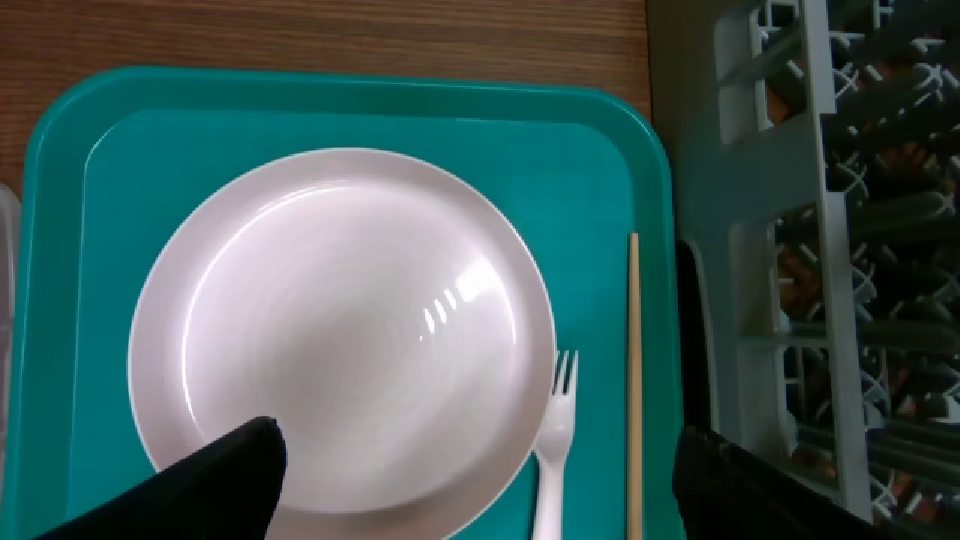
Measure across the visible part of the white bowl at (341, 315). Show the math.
Real span: about 18.6 cm
Opposite edges: (129, 343), (554, 343)
Span in the image = 554 - 129 = 425 px
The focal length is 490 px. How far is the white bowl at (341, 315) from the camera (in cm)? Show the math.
Distance = focal length * real span / span in the image = 490 * 18.6 / 425 = 21.4 cm
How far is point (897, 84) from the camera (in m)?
0.199
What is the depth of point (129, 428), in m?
0.219
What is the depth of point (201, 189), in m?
0.233
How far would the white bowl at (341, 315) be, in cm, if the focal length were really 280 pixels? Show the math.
Distance = focal length * real span / span in the image = 280 * 18.6 / 425 = 12.3 cm
